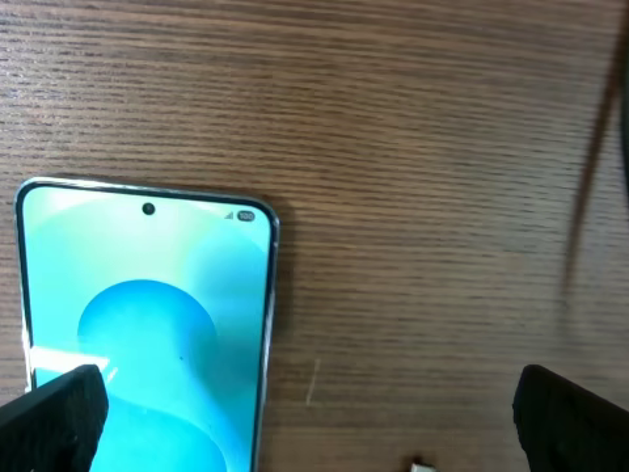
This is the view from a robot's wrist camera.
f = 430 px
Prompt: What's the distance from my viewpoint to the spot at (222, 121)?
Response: roughly 0.119 m

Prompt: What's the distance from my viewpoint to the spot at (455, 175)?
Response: roughly 0.130 m

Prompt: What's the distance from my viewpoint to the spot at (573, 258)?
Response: roughly 0.141 m

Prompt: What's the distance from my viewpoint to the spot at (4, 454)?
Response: roughly 0.065 m

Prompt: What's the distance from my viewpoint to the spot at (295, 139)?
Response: roughly 0.122 m

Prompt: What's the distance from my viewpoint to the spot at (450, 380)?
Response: roughly 0.149 m

